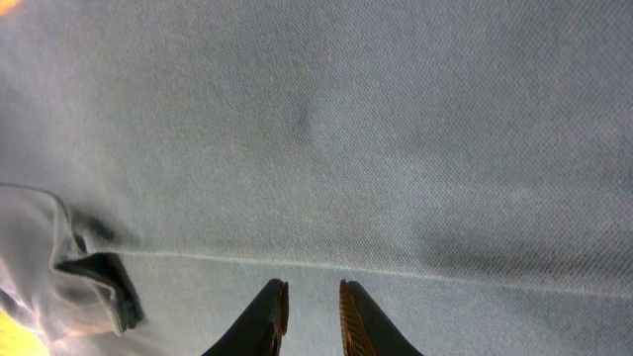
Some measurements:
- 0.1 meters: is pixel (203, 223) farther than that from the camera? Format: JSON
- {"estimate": true}
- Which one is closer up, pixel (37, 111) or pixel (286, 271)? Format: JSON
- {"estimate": "pixel (286, 271)"}
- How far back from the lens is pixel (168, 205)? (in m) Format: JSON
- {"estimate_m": 0.191}
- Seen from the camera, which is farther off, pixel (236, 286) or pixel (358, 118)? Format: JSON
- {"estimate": "pixel (236, 286)"}
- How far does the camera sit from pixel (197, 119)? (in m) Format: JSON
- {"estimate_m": 0.161}
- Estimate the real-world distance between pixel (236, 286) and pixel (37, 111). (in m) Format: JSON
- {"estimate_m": 0.190}
